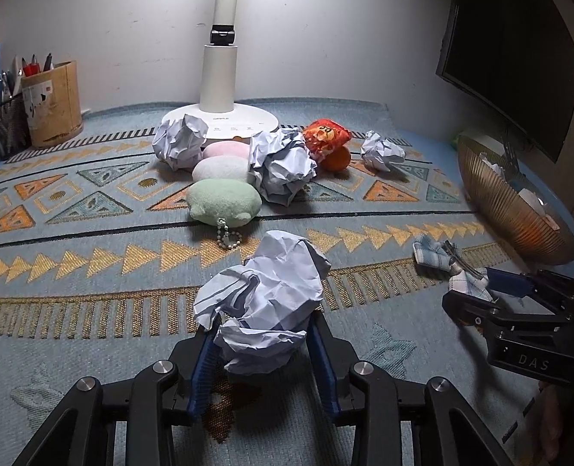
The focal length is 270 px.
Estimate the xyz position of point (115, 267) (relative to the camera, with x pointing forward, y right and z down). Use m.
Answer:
(0.145, -0.111, 0.021)

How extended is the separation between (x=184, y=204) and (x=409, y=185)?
268mm

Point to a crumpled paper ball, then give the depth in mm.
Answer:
(265, 298), 98 mm

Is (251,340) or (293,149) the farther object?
(293,149)

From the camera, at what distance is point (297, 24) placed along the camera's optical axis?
1.106 feet

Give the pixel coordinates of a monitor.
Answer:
[514, 57]

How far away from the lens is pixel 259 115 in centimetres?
34.9

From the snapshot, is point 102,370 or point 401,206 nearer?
point 102,370

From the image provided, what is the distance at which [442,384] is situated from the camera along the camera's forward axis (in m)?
0.063

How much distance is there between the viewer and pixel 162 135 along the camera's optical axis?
0.223 metres

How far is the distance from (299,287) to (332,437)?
78 mm

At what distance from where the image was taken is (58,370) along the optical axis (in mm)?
86

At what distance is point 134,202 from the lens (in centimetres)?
19.5

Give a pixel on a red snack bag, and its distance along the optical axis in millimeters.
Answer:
(327, 137), 251 millimeters

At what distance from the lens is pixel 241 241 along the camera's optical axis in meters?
0.183

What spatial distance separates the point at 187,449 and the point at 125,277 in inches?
4.25

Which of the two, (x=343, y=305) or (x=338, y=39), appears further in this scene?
(x=338, y=39)

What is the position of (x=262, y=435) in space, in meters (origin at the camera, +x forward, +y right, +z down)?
(0.094, -0.009, 0.091)

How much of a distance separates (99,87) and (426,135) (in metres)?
0.692

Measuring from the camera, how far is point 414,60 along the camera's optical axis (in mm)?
420
